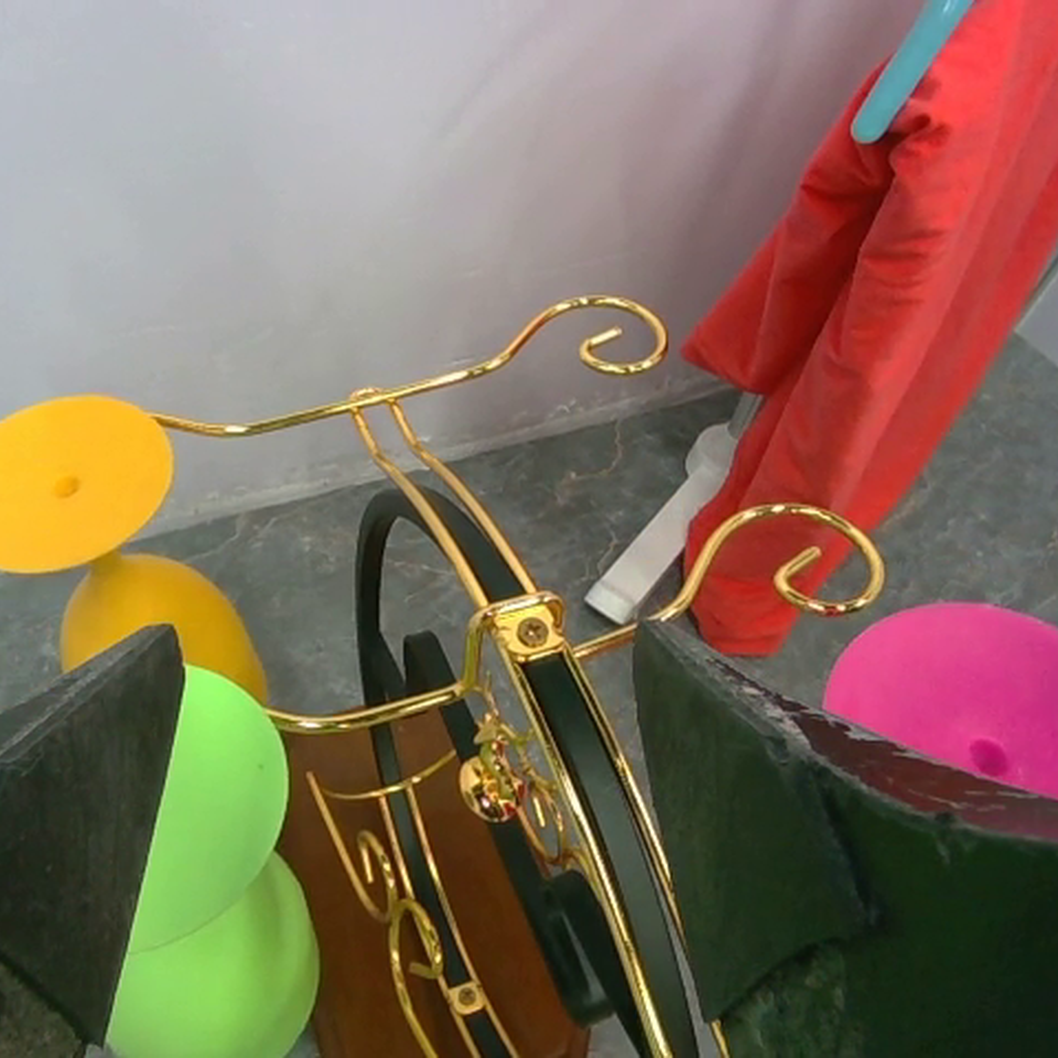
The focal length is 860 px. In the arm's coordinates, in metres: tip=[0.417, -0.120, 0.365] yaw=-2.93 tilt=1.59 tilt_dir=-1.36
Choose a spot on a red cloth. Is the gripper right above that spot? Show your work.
Red cloth: pixel (871, 314)
Going straight down, the gripper lands at: (390, 1032)
Offset right in the picture ≈ 0.191 m
Offset up in the picture ≈ 0.208 m
Picture right, in the arm's axes = (cos(yaw), sin(yaw)) = (cos(-2.93), sin(-2.93)) = (-0.978, -0.210)
Picture up, in the arm's axes = (-sin(yaw), cos(yaw)) = (0.210, -0.978)
Move = offset right × picture right + offset up × picture up = 0.191 × (-0.978, -0.210) + 0.208 × (0.210, -0.978) = (-0.143, -0.244) m
Target = tip + move = (0.417, -0.120) + (-0.143, -0.244) = (0.274, -0.364) m
Length of the move = √((-0.143)² + (-0.244)²) = 0.283 m
Lined up (within 0.02 m)? 0.283 ≥ 0.02, so no
